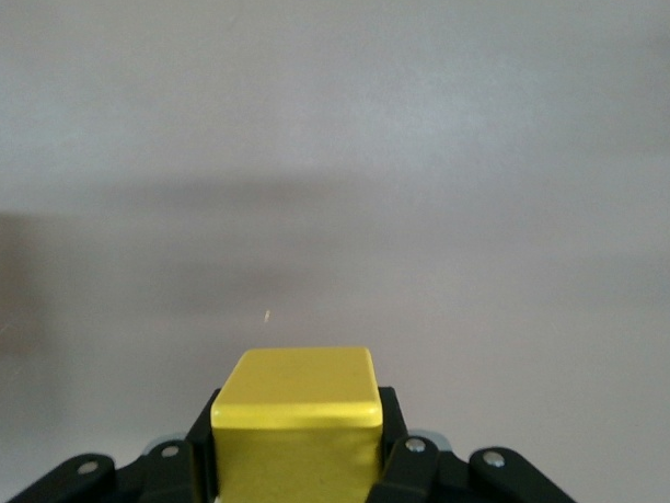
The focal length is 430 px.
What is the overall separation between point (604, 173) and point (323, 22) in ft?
1.018

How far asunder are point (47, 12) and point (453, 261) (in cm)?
47.3

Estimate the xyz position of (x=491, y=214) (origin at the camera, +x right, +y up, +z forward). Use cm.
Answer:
(15.8, 3.8, 43.0)

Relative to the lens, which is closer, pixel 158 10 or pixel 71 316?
pixel 158 10

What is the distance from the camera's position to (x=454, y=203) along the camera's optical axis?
1.411ft

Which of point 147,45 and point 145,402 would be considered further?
point 145,402

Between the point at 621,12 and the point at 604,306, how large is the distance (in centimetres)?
28.3

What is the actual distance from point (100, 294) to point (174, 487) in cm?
44.5

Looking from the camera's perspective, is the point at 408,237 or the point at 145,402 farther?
the point at 145,402

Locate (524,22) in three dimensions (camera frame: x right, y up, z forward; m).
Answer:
(0.175, 0.211, 0.389)

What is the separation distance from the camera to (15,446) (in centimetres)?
52.7

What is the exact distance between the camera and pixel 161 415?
1.659ft

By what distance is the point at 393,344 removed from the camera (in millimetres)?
469

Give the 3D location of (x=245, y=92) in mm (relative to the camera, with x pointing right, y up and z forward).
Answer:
(-88, 156, 416)

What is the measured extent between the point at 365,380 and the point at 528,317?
37.4 cm

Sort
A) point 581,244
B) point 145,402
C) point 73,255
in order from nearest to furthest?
1. point 581,244
2. point 73,255
3. point 145,402

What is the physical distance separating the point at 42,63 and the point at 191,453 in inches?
18.37

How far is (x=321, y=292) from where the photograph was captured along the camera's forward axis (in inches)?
18.06

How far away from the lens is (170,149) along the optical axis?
432mm

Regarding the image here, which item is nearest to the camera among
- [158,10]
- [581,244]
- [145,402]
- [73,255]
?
[158,10]

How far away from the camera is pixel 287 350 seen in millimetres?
163

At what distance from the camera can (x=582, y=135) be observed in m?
0.408

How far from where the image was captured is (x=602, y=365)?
461 mm
